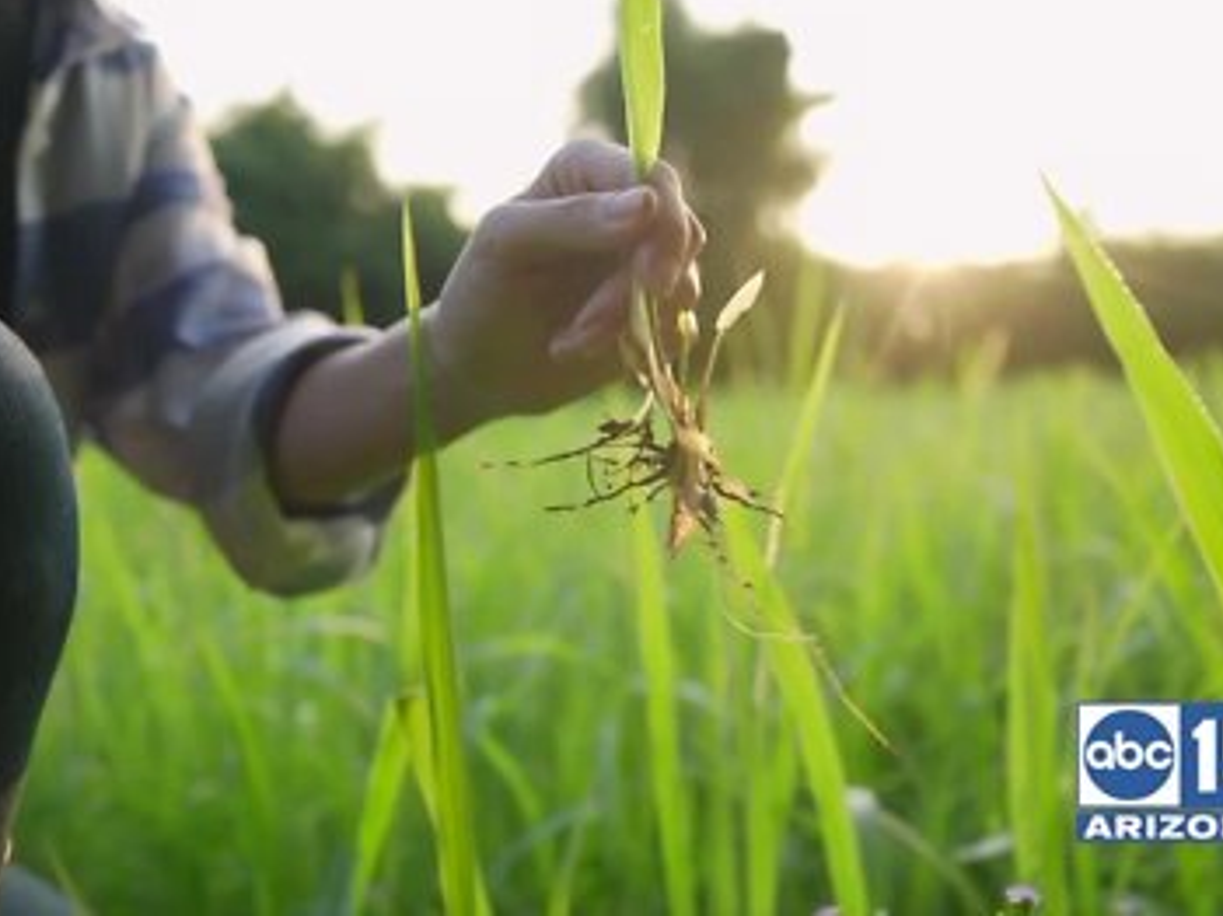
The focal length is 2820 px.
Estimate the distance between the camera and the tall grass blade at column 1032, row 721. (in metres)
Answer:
1.44
